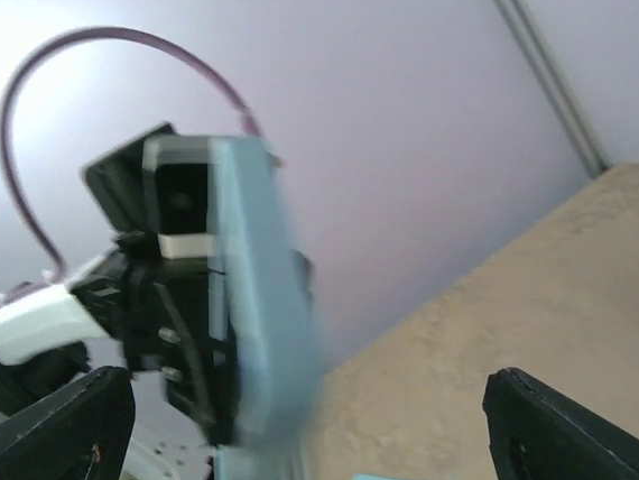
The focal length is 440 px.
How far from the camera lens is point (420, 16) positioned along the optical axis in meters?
0.701

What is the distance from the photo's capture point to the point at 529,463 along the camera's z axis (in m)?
0.085

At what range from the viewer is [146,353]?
0.225 meters

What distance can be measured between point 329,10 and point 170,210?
59.9 cm

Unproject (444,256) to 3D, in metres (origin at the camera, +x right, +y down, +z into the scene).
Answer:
(0.233, 0.030, 0.830)

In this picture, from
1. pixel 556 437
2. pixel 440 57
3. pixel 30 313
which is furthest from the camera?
pixel 440 57

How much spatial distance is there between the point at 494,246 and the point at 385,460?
45.2 cm

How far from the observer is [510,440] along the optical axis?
9.2 cm

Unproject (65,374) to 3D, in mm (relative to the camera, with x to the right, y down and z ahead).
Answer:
(-288, 152, 486)

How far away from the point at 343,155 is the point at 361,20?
213 millimetres

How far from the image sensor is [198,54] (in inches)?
26.58

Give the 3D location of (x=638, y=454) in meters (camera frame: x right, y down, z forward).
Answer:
(0.044, 0.030, 0.062)

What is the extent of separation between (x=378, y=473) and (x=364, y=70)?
59.6 centimetres

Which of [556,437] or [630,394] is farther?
[630,394]

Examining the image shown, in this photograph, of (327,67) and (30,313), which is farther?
(327,67)

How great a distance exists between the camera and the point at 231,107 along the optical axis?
70.5cm

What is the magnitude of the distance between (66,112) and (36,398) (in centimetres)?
44.2

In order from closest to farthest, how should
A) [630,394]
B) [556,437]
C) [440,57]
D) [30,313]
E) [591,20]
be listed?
[556,437] < [30,313] < [630,394] < [591,20] < [440,57]

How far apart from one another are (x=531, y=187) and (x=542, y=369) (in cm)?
39.3

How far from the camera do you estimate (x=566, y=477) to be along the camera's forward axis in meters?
0.074

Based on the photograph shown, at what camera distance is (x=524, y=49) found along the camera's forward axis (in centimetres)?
73.2

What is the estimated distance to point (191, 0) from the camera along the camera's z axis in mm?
651

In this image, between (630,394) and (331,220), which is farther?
(331,220)
